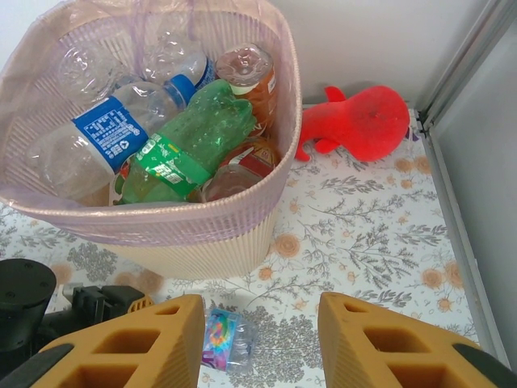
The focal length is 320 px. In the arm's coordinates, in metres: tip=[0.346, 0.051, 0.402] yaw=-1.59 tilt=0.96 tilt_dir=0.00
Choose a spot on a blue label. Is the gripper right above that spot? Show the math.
Blue label: pixel (113, 133)
Going straight down, the gripper lands at: (269, 355)
Offset right in the image ≈ -0.127 m
Offset up in the image ≈ 0.159 m
Image right, in the arm's axes = (cos(yaw), sin(yaw)) = (cos(-1.59), sin(-1.59)) = (-0.019, -1.000)
Image up, in the arm's axes = (-sin(yaw), cos(yaw)) = (1.000, -0.019)
Move = offset right · image right + offset up · image up = -0.127 · (-0.019, -1.000) + 0.159 · (1.000, -0.019) = (0.161, 0.124) m
Target = tip + move = (0.346, 0.051) + (0.161, 0.124) = (0.507, 0.175) m
Length of the move = √(0.161² + 0.124²) = 0.203 m
Lined up (within 0.02 m)? 0.203 ≥ 0.02, so no
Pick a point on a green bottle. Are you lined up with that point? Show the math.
Green bottle: pixel (190, 137)
Going straight down, the gripper lands at: (269, 355)
Offset right in the image ≈ -0.061 m
Offset up in the image ≈ 0.153 m
Image right, in the arm's axes = (cos(yaw), sin(yaw)) = (cos(-1.59), sin(-1.59)) = (-0.019, -1.000)
Image up, in the arm's axes = (-sin(yaw), cos(yaw)) = (1.000, -0.019)
Move = offset right · image right + offset up · image up = -0.061 · (-0.019, -1.000) + 0.153 · (1.000, -0.019) = (0.154, 0.058) m
Target = tip + move = (0.346, 0.051) + (0.154, 0.058) = (0.500, 0.109) m
Length of the move = √(0.154² + 0.058²) = 0.165 m
Lined up (within 0.02 m)? 0.165 ≥ 0.02, so no
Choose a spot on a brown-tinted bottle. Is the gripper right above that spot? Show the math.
Brown-tinted bottle: pixel (246, 73)
Going straight down, the gripper lands at: (269, 355)
Offset right in the image ≈ -0.014 m
Offset up in the image ≈ 0.230 m
Image right, in the arm's axes = (cos(yaw), sin(yaw)) = (cos(-1.59), sin(-1.59)) = (-0.019, -1.000)
Image up, in the arm's axes = (-sin(yaw), cos(yaw)) = (1.000, -0.019)
Move = offset right · image right + offset up · image up = -0.014 · (-0.019, -1.000) + 0.230 · (1.000, -0.019) = (0.230, 0.010) m
Target = tip + move = (0.346, 0.051) + (0.230, 0.010) = (0.576, 0.061) m
Length of the move = √(0.230² + 0.010²) = 0.230 m
Lined up (within 0.02 m)? 0.230 ≥ 0.02, so no
